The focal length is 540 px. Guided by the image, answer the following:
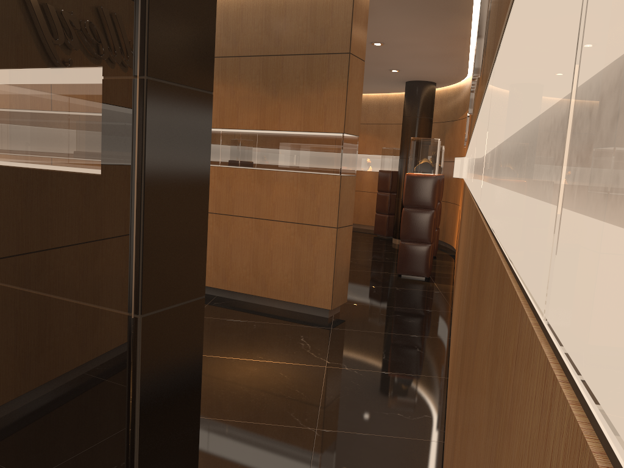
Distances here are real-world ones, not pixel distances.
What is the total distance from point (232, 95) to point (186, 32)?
146 inches

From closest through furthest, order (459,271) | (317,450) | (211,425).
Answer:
(317,450)
(211,425)
(459,271)

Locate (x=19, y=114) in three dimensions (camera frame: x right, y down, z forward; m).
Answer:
(-0.77, -0.32, 1.43)

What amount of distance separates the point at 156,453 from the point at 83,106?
1.40 m

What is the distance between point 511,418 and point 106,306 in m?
1.70

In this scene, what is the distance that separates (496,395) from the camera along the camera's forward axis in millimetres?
550

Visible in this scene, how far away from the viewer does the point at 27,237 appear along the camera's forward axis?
1493 mm

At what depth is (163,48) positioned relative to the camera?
6.49 feet

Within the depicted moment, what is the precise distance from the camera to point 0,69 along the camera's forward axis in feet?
4.45

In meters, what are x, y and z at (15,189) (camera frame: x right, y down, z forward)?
(-0.79, -0.12, 1.44)

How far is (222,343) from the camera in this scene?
454 cm

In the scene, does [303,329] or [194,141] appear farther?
[303,329]

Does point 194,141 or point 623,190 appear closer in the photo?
point 623,190

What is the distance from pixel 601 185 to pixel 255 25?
5710mm

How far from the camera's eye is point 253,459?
2.81 meters

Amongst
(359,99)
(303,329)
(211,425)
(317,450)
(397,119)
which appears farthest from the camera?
(397,119)

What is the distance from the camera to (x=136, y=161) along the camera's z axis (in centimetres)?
196

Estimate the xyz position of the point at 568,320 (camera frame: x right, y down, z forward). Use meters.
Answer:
(0.13, 0.05, 0.28)

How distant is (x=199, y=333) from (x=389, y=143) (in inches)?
440

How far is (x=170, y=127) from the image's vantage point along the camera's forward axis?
2062 mm

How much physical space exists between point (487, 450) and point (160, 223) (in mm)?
1701

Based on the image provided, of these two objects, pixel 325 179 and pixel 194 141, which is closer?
pixel 194 141

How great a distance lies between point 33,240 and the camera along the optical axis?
152 centimetres
